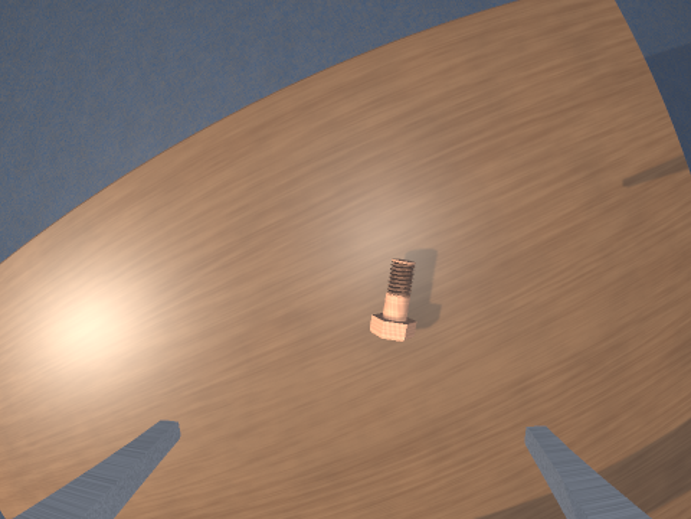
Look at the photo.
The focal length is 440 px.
Query: between the spot at pixel x=210, y=486 and the bolt at x=396, y=304 which is further from camera
Tell me briefly.
Result: Probably the spot at pixel x=210, y=486.
Query: between the spot at pixel x=349, y=395 and the spot at pixel x=25, y=108 which is further from camera
Tell me briefly.
Result: Probably the spot at pixel x=25, y=108.
Query: between the spot at pixel x=318, y=98 and the spot at pixel x=667, y=48 which is further from camera
Tell me briefly.
Result: Probably the spot at pixel x=667, y=48.
Query: between the spot at pixel x=33, y=169 and the spot at pixel x=566, y=90 which is further from camera
Tell me briefly.
Result: Probably the spot at pixel x=33, y=169.
Query: So how far is the spot at pixel x=33, y=169 from the bolt at x=396, y=304, in centimetres? Tell me briefly.
Result: 150.6 cm
Query: What's the straight distance from the spot at pixel x=25, y=108 over to the spot at pixel x=210, y=486, in centimetres? Tell me briefly.
Result: Roughly 154.2 cm.
